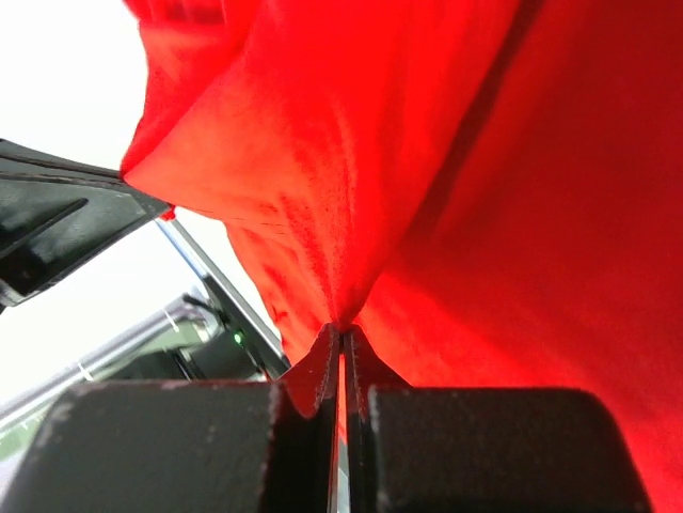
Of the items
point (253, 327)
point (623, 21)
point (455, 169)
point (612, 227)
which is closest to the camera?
point (623, 21)

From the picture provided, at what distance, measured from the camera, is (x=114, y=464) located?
0.030 m

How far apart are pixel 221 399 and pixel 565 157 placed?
88 millimetres

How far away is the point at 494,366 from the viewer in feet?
0.452

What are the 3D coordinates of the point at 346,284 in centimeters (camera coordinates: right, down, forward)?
(0.0, 0.8, 13.9)

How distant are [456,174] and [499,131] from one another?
0.023 m

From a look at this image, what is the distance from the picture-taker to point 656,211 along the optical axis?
0.080 metres

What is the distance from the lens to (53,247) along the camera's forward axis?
20.1cm

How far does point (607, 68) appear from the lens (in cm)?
7.4

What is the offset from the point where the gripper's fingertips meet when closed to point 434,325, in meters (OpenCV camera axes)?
(0.035, 0.008, 0.009)

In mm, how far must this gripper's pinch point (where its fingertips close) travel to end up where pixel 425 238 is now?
38

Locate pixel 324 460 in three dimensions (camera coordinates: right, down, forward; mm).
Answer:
(-3, 31, 63)

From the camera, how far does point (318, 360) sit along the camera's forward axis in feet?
0.267

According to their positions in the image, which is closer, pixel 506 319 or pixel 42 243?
pixel 506 319

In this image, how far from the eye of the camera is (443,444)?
3.0 cm

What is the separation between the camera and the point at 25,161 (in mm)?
191

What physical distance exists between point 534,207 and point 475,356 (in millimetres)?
62

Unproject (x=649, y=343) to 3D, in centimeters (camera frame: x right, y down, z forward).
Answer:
(7.1, 2.0, 9.6)

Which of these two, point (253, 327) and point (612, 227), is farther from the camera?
point (253, 327)

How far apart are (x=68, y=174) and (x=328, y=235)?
14.0cm

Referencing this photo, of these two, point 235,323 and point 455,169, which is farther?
point 235,323

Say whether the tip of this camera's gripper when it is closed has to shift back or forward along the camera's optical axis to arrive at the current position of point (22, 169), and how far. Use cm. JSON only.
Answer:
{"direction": "forward", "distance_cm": 4.1}

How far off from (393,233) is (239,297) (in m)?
0.359

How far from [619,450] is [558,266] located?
0.084 m

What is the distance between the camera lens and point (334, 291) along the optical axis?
0.135 metres

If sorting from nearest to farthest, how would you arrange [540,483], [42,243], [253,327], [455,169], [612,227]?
[540,483] → [612,227] → [455,169] → [42,243] → [253,327]

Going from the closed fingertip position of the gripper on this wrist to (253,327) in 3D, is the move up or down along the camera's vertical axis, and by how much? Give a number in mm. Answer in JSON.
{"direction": "down", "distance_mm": 57}
